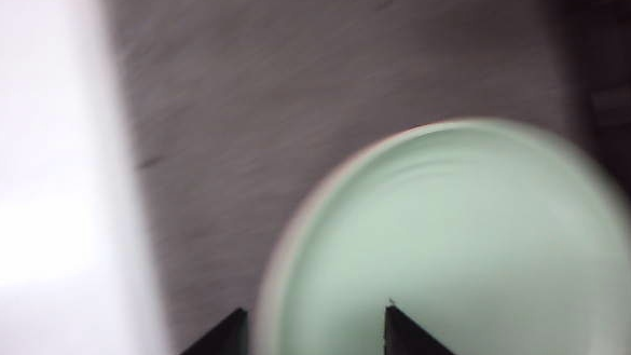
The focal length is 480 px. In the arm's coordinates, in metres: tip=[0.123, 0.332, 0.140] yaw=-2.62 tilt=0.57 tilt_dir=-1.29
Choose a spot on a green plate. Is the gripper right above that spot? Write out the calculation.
Green plate: at (467, 273)
Where the gripper would land: (280, 311)
Offset right in the image ~ 0.098 m
Offset up in the image ~ 0.020 m
Image right, in the arm's axes = (cos(yaw), sin(yaw)) = (cos(-2.62), sin(-2.62)) = (-0.867, -0.498)
Image up, in the arm's axes = (-sin(yaw), cos(yaw)) = (0.498, -0.867)
Move = offset right * image right + offset up * image up = 0.098 * (-0.867, -0.498) + 0.020 * (0.498, -0.867) = (-0.075, -0.066) m
New position = tip + move = (0.123, 0.332) + (-0.075, -0.066) = (0.048, 0.266) m
Distance to move = sqrt((-0.075)**2 + (-0.066)**2) = 0.100 m
Lined up (within 0.02 m)? 0.100 >= 0.02, so no
